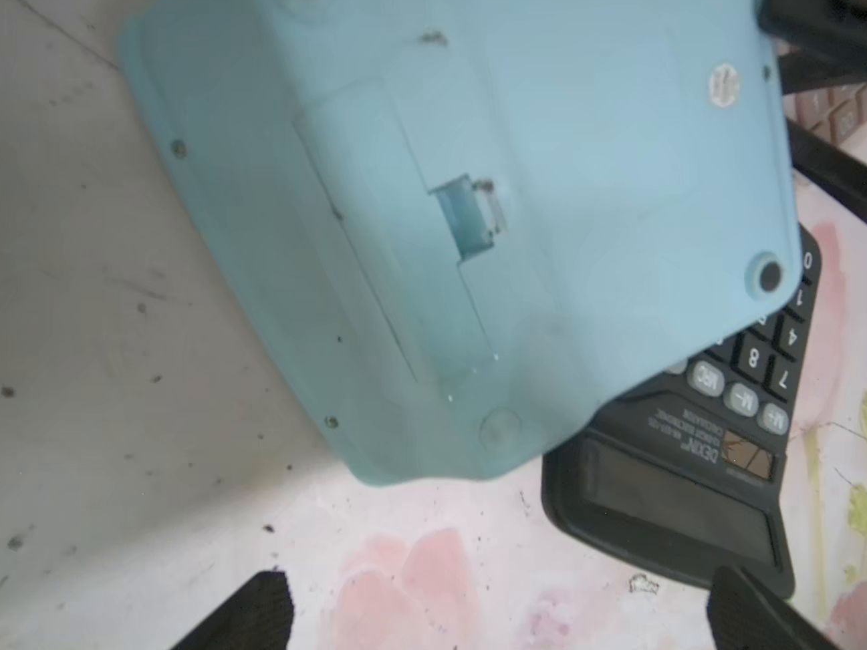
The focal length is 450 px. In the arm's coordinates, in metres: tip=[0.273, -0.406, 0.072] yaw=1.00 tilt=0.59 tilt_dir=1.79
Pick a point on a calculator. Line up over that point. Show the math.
Calculator: pixel (662, 485)
Where the gripper would land: (424, 494)
Gap right in the image ≈ 0.073 m
Gap up in the image ≈ 0.002 m
Image right, in the arm's axes = (cos(yaw), sin(yaw)) = (cos(1.00), sin(1.00)) = (0.540, 0.841)
Image up, in the arm's axes = (-sin(yaw), cos(yaw)) = (-0.841, 0.540)
Move = gap right × image right + gap up × image up = 0.073 × (0.540, 0.841) + 0.002 × (-0.841, 0.540) = (0.038, 0.062) m
Goal = tip + move = (0.273, -0.406) + (0.038, 0.062) = (0.311, -0.344) m
Distance to move = √(0.038² + 0.062²) = 0.073 m
Lined up before moving (within 0.02 m)? 0.073 ≥ 0.02, so no
